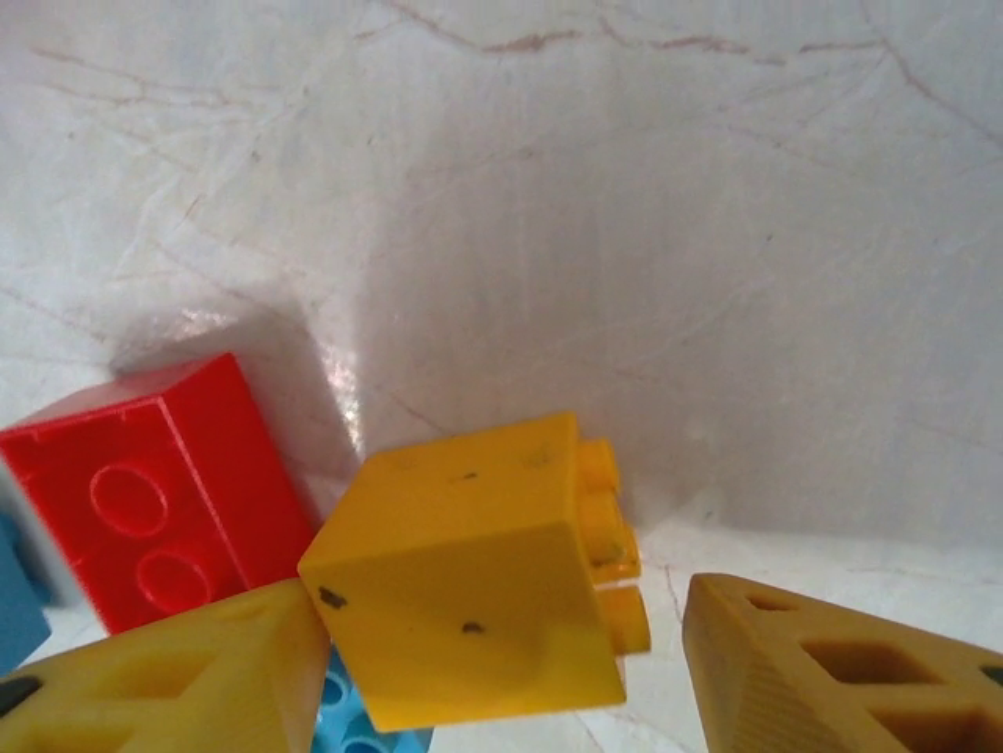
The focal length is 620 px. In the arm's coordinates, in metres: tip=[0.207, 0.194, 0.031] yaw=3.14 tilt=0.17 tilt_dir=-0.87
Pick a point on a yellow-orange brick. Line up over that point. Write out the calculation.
Yellow-orange brick: pixel (463, 573)
Spot straight below the gripper: (504, 611)
Offset right in the picture ≈ -0.004 m
Offset up in the picture ≈ 0.014 m
Picture right, in the arm's axes = (cos(yaw), sin(yaw)) = (cos(3.14), sin(3.14)) = (-1.000, 0.002)
Picture up, in the arm's axes = (-sin(yaw), cos(yaw)) = (-0.002, -1.000)
Move = offset right × picture right + offset up × picture up = -0.004 × (-1.000, 0.002) + 0.014 × (-0.002, -1.000) = (0.004, -0.014) m
Target = tip + move = (0.207, 0.194) + (0.004, -0.014) = (0.211, 0.180) m
Length of the move = √(0.004² + (-0.014)²) = 0.015 m
Lined up before the move (within 0.02 m)? 0.015 < 0.02, so yes
